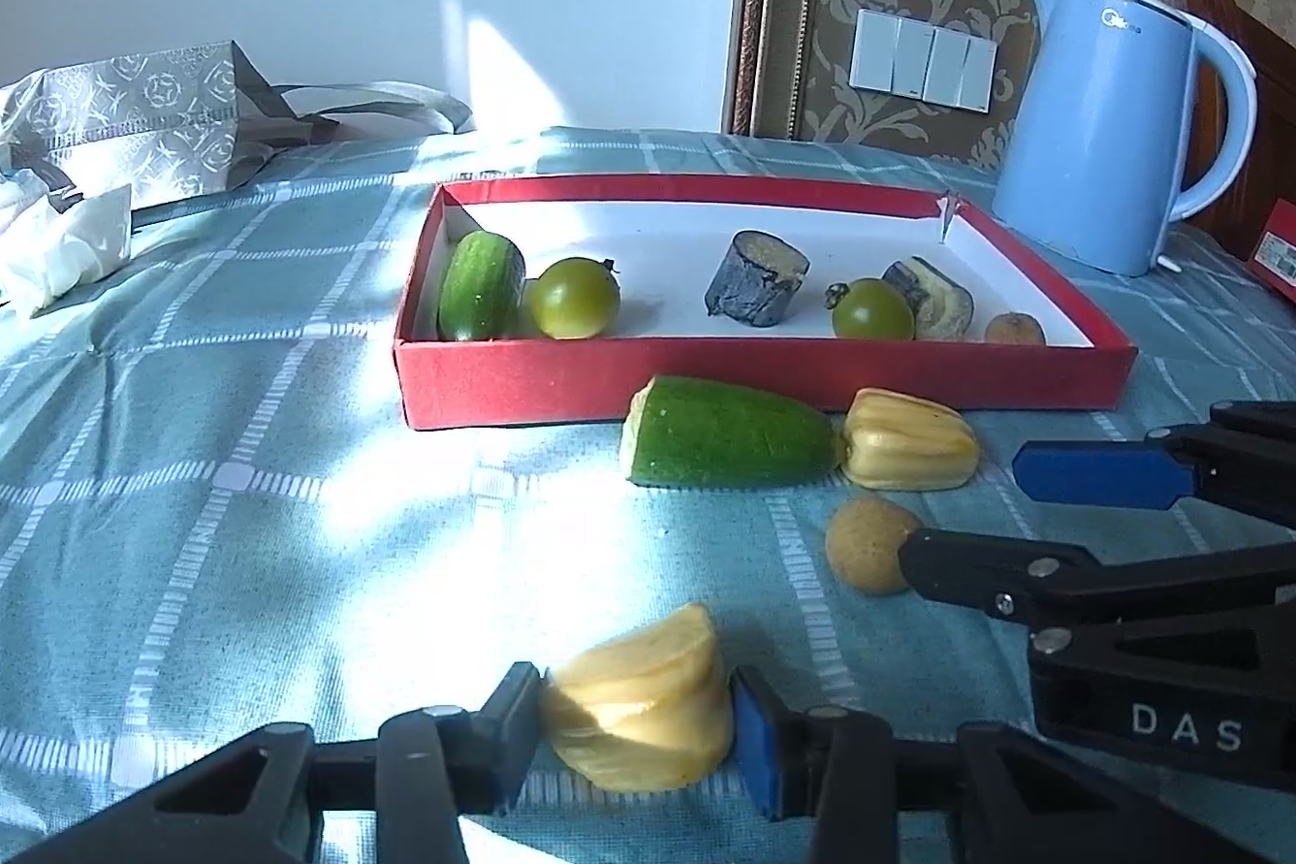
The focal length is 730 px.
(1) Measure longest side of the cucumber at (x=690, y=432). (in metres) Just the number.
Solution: 0.066
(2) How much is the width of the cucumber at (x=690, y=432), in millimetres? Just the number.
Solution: 31
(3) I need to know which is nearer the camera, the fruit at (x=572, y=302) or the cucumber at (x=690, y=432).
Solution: cucumber
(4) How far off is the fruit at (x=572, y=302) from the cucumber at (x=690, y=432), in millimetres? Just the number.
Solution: 88
